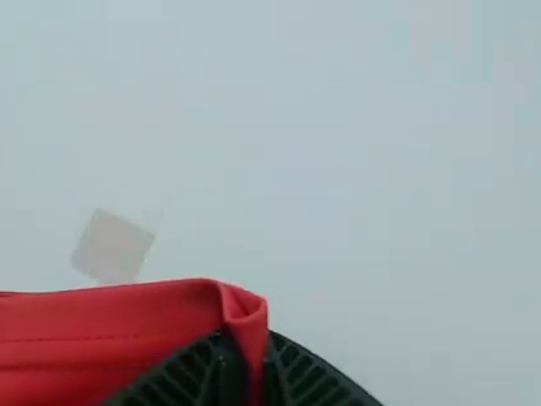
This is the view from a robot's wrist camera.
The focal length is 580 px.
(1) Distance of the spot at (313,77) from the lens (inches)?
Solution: Maybe 22.4 in.
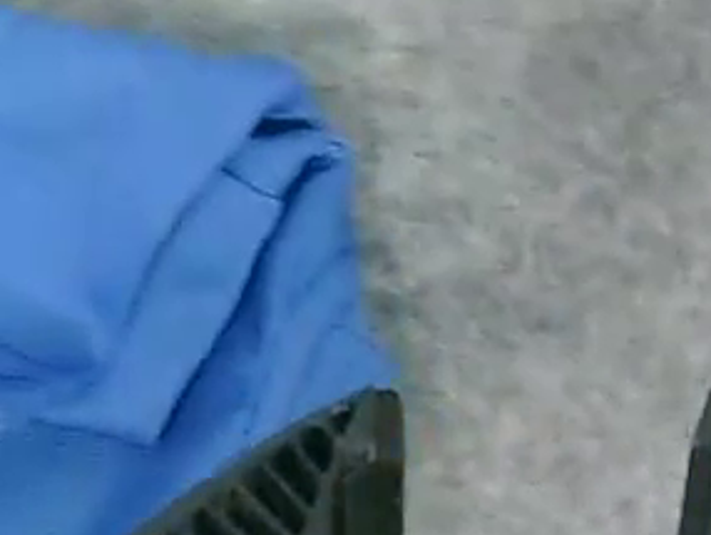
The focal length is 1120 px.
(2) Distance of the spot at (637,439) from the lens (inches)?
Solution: Maybe 9.5 in.
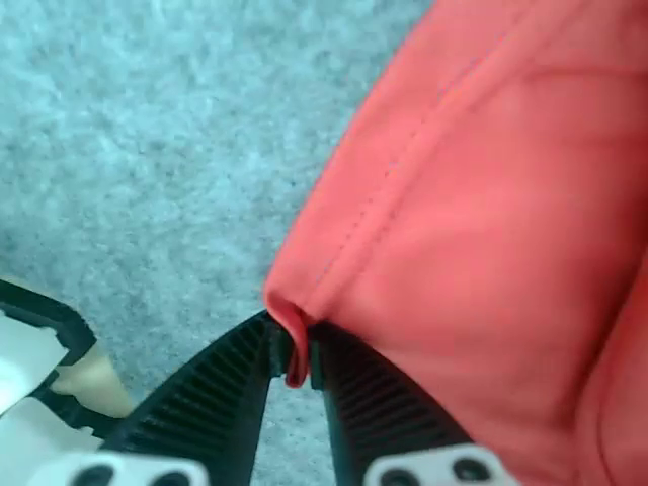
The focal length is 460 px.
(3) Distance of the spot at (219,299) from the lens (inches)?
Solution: Maybe 4.6 in.
